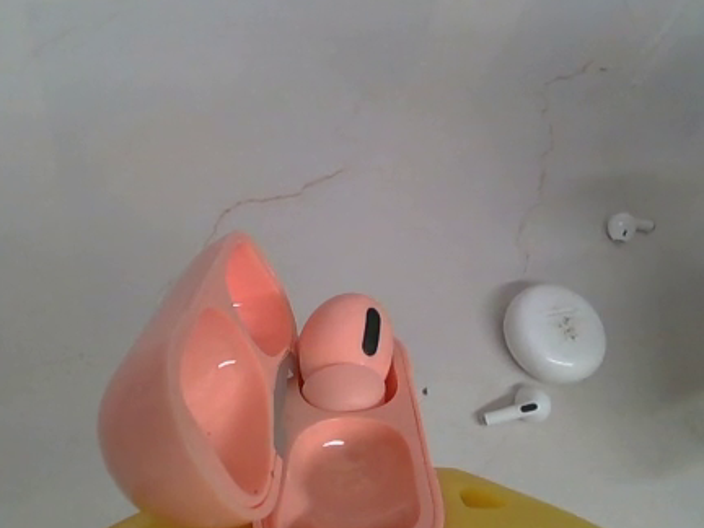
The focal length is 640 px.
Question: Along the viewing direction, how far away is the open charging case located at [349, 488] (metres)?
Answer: 0.078 meters

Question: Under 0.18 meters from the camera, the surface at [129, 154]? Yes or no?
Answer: no

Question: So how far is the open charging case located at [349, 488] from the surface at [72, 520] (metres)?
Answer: 0.188 meters

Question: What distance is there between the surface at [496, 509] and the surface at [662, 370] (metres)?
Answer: 0.286 meters

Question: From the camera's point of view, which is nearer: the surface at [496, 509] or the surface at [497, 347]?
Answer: the surface at [496, 509]

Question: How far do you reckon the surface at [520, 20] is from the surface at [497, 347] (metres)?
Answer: 0.270 meters

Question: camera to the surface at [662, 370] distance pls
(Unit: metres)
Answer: 0.324 meters

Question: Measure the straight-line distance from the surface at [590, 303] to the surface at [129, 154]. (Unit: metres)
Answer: 0.247 meters

